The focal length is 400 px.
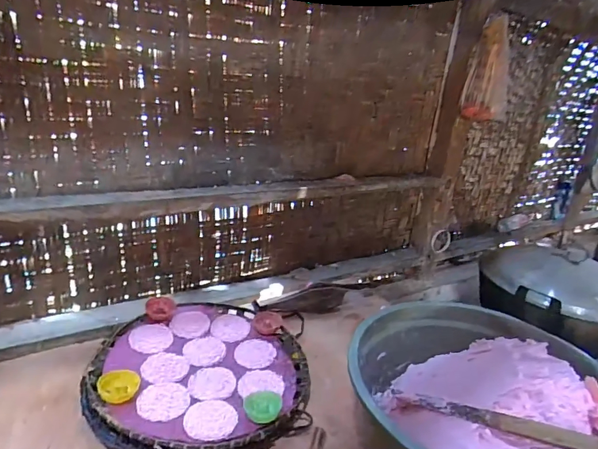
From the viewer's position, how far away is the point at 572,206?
172.3 cm

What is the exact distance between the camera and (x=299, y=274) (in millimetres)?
1208

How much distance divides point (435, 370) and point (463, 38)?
91.5cm

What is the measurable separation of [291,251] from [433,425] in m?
0.73

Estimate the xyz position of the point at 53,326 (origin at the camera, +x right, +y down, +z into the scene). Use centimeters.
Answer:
(-53.5, 22.3, 89.3)

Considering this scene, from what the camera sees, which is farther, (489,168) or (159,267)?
(489,168)

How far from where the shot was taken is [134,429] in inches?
23.60

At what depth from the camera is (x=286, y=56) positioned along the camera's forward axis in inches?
40.20

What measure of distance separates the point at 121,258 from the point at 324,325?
0.51 meters

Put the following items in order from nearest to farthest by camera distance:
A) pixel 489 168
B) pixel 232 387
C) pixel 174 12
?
pixel 232 387, pixel 174 12, pixel 489 168

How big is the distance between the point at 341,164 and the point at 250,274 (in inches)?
17.04

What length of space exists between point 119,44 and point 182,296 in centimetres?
60.6

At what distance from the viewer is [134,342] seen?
0.78m

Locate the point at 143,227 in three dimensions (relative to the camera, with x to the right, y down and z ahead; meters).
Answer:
(-0.377, 0.008, 0.988)

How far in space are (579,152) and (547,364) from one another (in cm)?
155.1

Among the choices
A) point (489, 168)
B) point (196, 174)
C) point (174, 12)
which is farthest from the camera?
point (489, 168)

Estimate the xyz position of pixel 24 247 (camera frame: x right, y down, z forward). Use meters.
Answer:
(-0.588, 0.049, 0.880)

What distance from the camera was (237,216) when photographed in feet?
3.51

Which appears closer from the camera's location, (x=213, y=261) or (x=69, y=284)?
(x=69, y=284)

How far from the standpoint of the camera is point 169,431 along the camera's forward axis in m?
0.60

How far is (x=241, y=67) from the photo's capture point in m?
0.99

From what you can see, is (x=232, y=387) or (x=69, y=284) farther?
(x=69, y=284)

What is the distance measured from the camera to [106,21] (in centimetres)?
84.3
